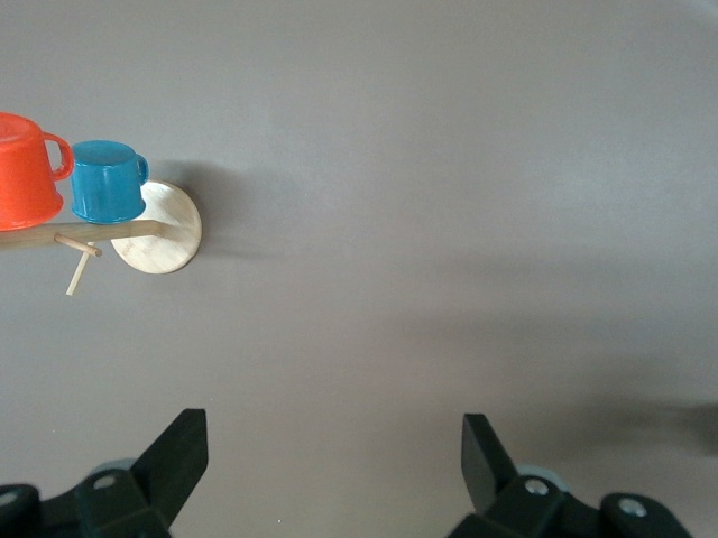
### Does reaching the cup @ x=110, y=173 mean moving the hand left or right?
It's left for the cup @ x=110, y=173.

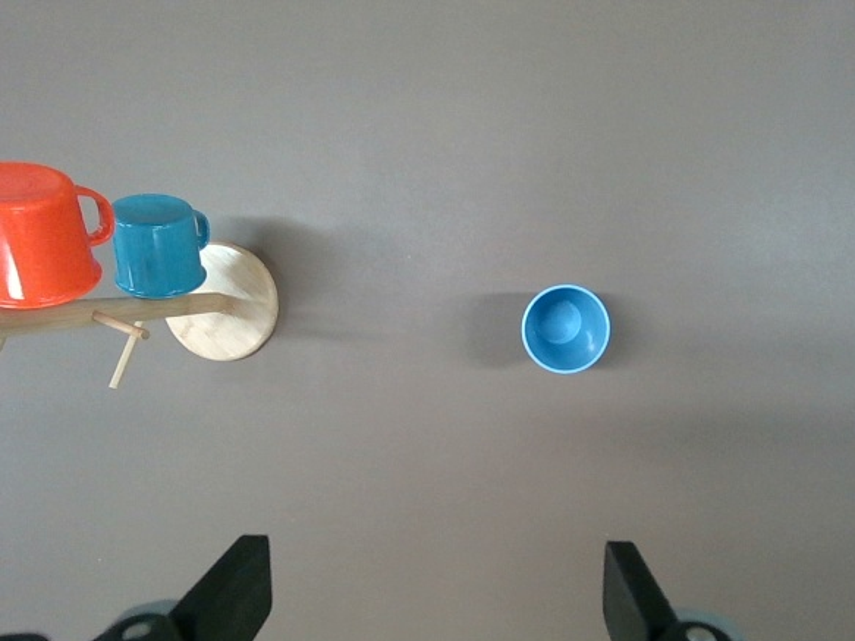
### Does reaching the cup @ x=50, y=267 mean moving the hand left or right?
It's left for the cup @ x=50, y=267.

